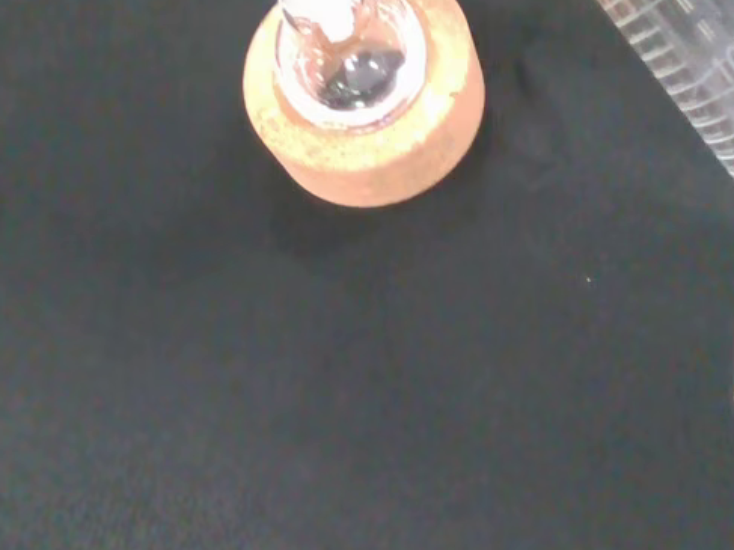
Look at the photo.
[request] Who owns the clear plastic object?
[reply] Can't tell from the photo.
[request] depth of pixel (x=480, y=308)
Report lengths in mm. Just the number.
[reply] 301
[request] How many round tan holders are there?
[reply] There is one round tan holder.
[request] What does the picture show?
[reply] A clear glass-like vessel sits in a round, tan ring-like holder on a dark surface, with part of a clear ridged plastic object in the top right corner.
